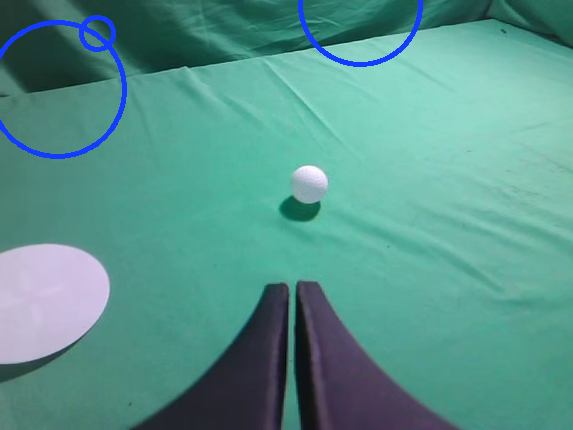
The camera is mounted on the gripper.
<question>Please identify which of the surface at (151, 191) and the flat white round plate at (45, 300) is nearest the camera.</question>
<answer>The flat white round plate at (45, 300)</answer>
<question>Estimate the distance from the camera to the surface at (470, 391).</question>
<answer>31.8 cm</answer>
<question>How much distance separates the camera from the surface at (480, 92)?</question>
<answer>67.3 cm</answer>
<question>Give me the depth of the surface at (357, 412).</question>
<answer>6.4 cm</answer>
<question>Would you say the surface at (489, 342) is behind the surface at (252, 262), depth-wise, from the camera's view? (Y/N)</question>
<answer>N</answer>
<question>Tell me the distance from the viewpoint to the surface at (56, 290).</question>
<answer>37.0 cm</answer>
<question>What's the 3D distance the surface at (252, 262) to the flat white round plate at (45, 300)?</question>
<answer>17.2 cm</answer>
